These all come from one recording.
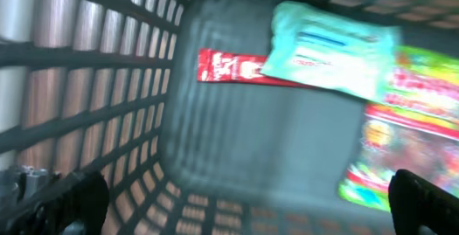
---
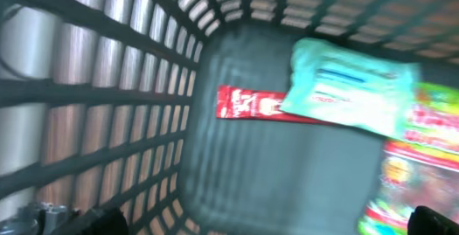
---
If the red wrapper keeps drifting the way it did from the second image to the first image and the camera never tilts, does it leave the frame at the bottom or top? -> Top.
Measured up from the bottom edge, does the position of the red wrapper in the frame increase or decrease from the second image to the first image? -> Increase.
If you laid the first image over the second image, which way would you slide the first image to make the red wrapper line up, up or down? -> Down.
